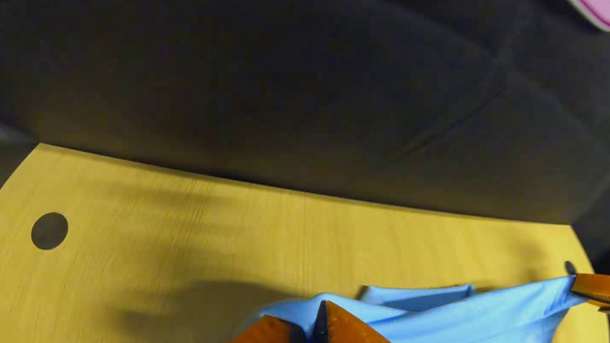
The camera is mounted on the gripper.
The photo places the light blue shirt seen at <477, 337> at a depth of 20.4 cm.
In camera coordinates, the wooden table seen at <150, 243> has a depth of 23.5 cm.
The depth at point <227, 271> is 23.7 cm.
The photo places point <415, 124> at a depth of 18.2 cm.
